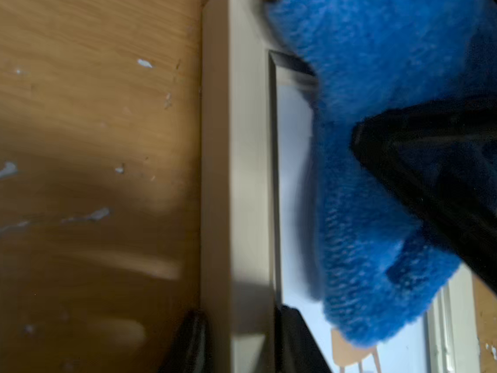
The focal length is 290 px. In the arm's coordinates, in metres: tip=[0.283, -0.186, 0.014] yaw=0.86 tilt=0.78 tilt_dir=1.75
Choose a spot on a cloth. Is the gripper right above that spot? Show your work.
Cloth: pixel (374, 49)
Spot straight below the gripper: (232, 318)
Offset right in the image ≈ 0.037 m
Offset up in the image ≈ 0.082 m
Image right, in the arm's axes = (cos(yaw), sin(yaw)) = (cos(0.86), sin(0.86)) = (0.652, 0.758)
Image up, in the arm's axes = (-sin(yaw), cos(yaw)) = (-0.758, 0.652)
Move = offset right × image right + offset up × image up = 0.037 × (0.652, 0.758) + 0.082 × (-0.758, 0.652) = (-0.038, 0.082) m
Goal = tip + move = (0.283, -0.186) + (-0.038, 0.082) = (0.245, -0.104) m
Distance to move = √((-0.038)² + 0.082²) = 0.090 m
Lined up (within 0.02 m)? 0.090 ≥ 0.02, so no
